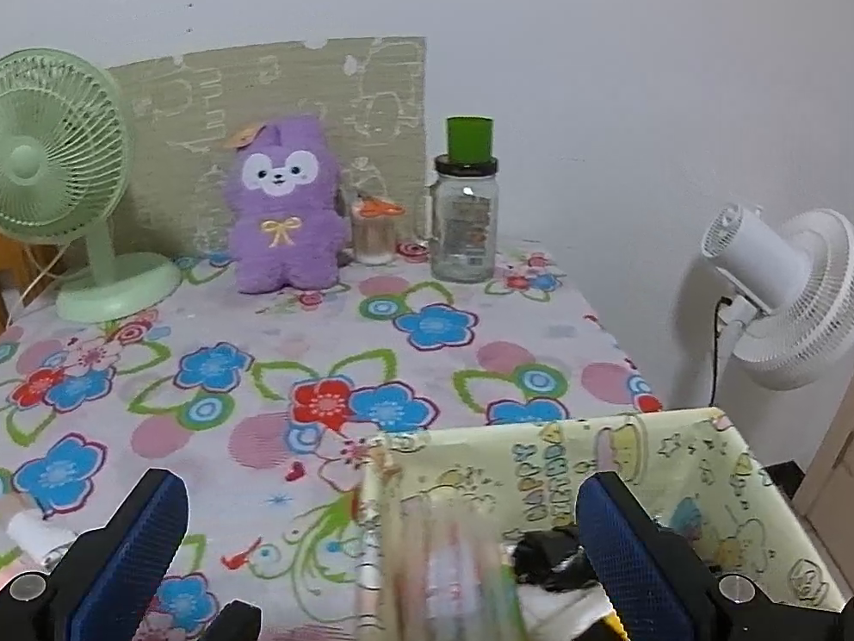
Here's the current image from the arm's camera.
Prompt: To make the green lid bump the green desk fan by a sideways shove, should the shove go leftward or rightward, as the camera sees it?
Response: leftward

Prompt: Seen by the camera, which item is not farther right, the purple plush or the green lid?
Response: the purple plush

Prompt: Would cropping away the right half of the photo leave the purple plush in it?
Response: yes

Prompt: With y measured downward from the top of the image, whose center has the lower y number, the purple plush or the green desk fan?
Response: the green desk fan

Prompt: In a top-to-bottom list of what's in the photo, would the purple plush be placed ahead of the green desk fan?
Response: no

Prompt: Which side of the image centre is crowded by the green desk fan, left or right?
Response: left

